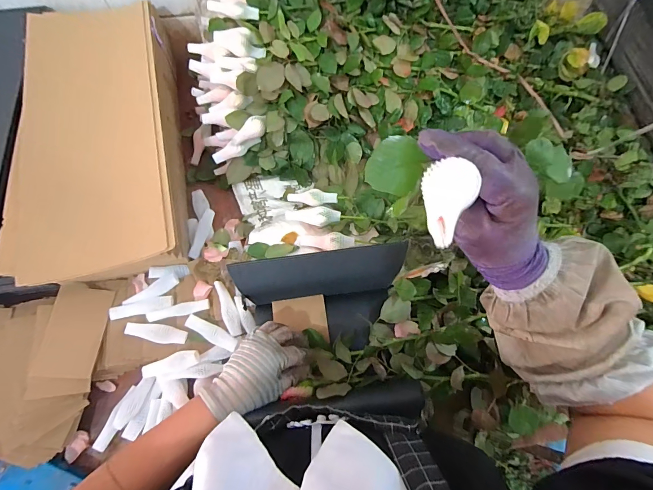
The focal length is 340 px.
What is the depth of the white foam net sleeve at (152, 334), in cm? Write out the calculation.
Opposite edges: (125, 326), (186, 339)
Physical size ≈ 10.1 cm
Size in the image = sqrt((186 - 125)^2 + (339 - 326)^2) = 62 px
Depth = focal length * physical size / size in the image = 340 * 10.1 / 62 = 55.4 cm
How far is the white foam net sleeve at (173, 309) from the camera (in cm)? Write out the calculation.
Opposite edges: (145, 316), (209, 304)
Physical size ≈ 10.9 cm
Size in the image = sqrt((209 - 145)^2 + (316 - 304)^2) = 65 px
Depth = focal length * physical size / size in the image = 340 * 10.9 / 65 = 57.0 cm
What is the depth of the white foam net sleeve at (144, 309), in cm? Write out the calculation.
Opposite edges: (109, 315), (173, 300)
Physical size ≈ 10.9 cm
Size in the image = sqrt((173 - 109)^2 + (315 - 300)^2) = 66 px
Depth = focal length * physical size / size in the image = 340 * 10.9 / 66 = 56.2 cm
